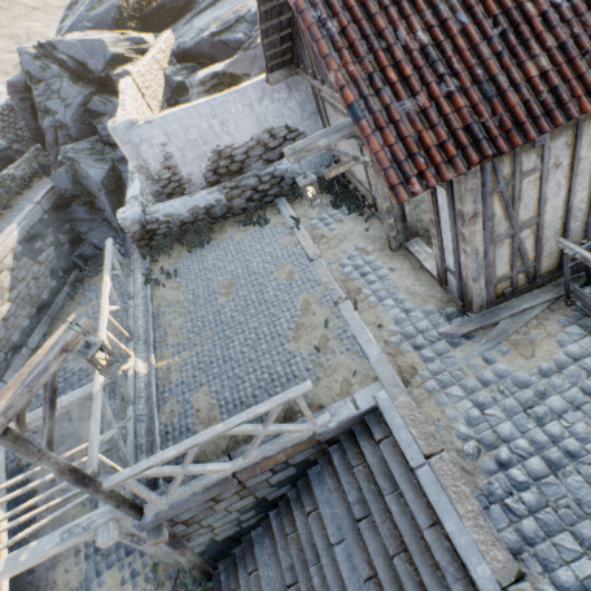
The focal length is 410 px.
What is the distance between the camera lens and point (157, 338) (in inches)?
354

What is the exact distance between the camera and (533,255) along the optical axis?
6.34m

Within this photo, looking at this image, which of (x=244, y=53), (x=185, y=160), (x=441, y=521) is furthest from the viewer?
(x=244, y=53)

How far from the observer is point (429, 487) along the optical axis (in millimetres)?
5501

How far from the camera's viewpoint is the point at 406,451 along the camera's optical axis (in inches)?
231

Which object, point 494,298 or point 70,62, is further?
point 70,62

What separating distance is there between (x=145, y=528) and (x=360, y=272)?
5.57 m

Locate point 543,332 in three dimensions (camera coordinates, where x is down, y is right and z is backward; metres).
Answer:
(0.52, 3.73, -6.32)

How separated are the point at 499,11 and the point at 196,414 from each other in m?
7.41

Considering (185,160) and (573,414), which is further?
(185,160)

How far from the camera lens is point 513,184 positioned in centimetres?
524

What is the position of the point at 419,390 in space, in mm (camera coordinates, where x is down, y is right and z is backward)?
(1383, 1853, -6376)

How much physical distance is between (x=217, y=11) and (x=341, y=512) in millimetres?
20167

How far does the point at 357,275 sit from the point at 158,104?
40.5 ft

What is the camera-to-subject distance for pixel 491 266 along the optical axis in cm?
613

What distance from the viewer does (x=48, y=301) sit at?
16.7m

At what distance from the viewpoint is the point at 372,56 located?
4.72 meters

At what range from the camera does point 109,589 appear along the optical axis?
30.8ft

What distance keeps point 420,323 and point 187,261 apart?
6.13 meters

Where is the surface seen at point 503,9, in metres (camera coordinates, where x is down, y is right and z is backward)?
(-3.48, 2.54, -4.70)

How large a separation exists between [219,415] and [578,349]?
5.58 meters

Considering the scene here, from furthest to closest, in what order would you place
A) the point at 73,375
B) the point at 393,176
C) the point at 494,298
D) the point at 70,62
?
the point at 70,62 → the point at 73,375 → the point at 494,298 → the point at 393,176

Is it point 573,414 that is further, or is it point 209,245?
point 209,245
